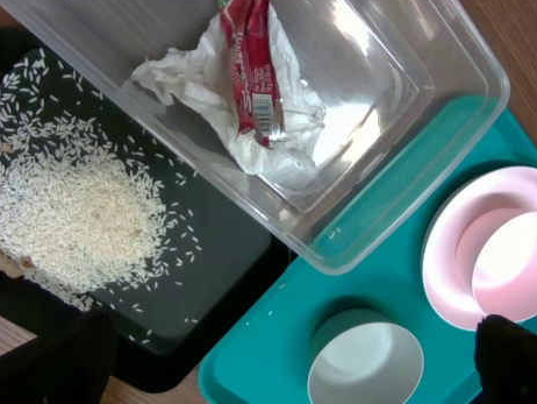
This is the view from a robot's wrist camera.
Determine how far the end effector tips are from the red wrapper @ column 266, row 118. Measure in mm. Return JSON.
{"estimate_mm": 209}
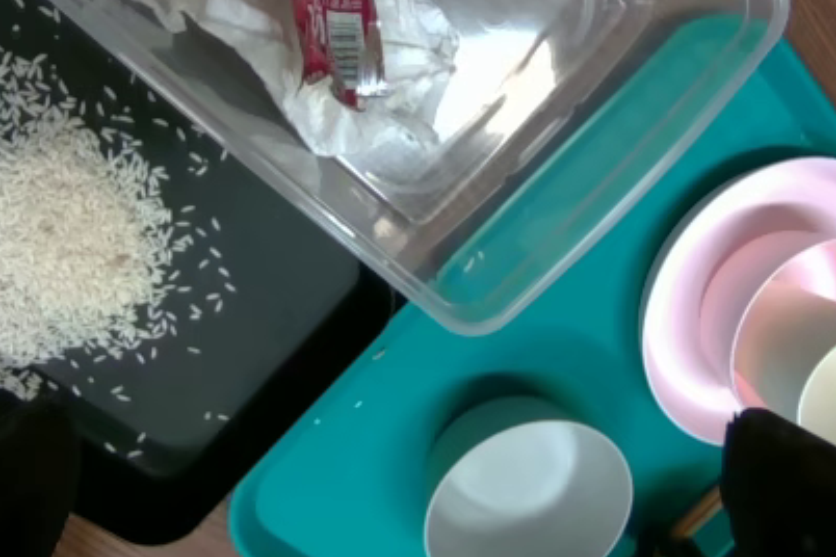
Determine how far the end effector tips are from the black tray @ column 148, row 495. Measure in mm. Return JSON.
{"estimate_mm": 322}
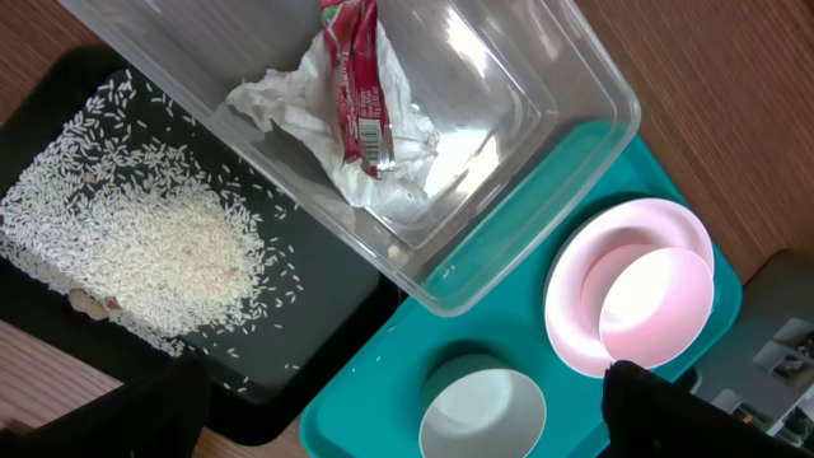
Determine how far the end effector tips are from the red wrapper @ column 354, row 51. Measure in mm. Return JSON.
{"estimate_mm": 230}
